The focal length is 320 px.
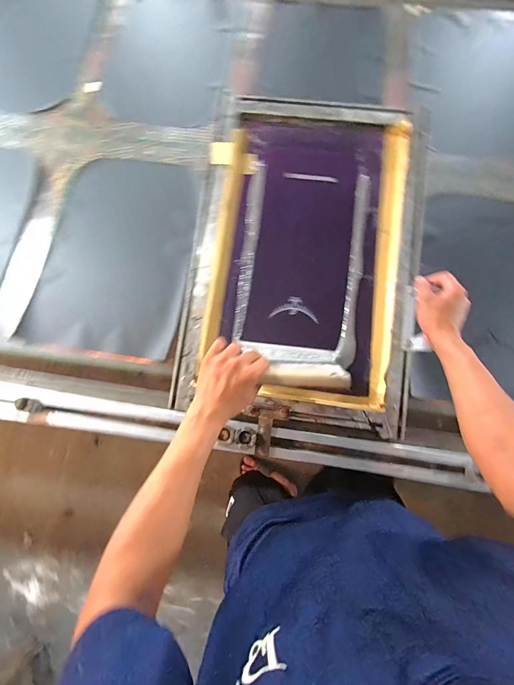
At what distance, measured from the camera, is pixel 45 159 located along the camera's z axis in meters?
0.76

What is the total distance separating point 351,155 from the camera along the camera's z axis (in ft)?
2.09

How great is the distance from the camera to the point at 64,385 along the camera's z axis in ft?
2.02

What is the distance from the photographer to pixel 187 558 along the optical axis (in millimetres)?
1244

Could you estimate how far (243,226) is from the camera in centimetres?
63.9

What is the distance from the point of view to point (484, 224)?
0.70 m

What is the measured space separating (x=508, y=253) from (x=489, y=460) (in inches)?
20.27

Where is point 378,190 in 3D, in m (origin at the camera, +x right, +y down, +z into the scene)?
(0.245, -0.305, 0.638)

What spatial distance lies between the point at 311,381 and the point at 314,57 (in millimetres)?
908

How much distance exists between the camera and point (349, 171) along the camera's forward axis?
63.4 cm

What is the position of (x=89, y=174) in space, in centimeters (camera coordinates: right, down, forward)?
(-39.8, -40.0, 75.3)

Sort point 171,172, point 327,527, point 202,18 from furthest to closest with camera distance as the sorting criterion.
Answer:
point 202,18 → point 171,172 → point 327,527

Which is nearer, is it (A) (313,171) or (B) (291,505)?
(B) (291,505)

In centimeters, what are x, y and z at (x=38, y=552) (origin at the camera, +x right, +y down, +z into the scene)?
(-88.0, 84.5, 127.5)

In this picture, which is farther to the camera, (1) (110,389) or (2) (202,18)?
(2) (202,18)

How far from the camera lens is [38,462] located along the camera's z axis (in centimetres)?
135.6

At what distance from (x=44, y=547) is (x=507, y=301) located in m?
1.77

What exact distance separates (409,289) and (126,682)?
2.034ft

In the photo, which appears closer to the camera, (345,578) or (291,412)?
(345,578)

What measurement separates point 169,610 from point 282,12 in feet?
6.38

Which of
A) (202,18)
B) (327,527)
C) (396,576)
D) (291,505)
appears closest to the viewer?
(396,576)

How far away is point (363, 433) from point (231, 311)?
33.3 centimetres

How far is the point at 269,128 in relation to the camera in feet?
2.14
